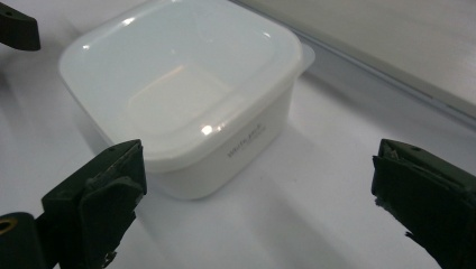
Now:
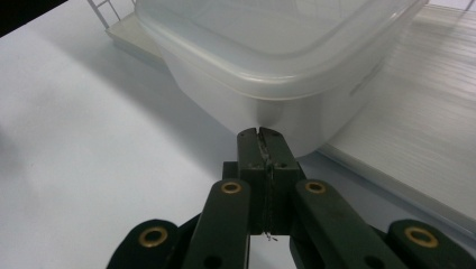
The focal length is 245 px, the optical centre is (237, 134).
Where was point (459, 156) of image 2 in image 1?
[432, 58]
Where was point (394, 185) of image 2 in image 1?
[387, 71]
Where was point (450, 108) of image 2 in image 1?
[434, 34]
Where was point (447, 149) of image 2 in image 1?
[425, 55]
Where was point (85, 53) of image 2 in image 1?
out of view
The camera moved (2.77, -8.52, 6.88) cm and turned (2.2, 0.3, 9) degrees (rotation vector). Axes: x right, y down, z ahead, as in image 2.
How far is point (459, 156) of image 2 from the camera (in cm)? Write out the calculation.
Same point in image 1: (432, 58)
Lens distortion: small
Without the rotation = (432, 58) rotated by (-2.2, -0.3, -9) degrees = (414, 40)
Disparity in y = 40 - 156 = -116 px
Pixels from centre = 40 - 134 = -94 px
Depth = (focal length * move down - pixels from centre * move ahead) / disparity = (245 * (-8.52) - (-94) * 6.88) / (-116) = (-2087.4 - (-646.72)) / (-116) = -1440.68 / (-116) = 12.4 cm
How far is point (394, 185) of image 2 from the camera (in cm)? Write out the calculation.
Same point in image 1: (387, 71)
Lens distortion: small
Without the rotation = (387, 71) rotated by (-2.2, -0.3, -9) degrees = (373, 59)
Disparity in y = 59 - 185 = -126 px
Pixels from centre = 59 - 134 = -75 px
Depth = (focal length * move down - pixels from centre * move ahead) / disparity = (245 * (-8.52) - (-75) * 6.88) / (-126) = (-2087.4 - (-516)) / (-126) = -1571.4 / (-126) = 12.5 cm
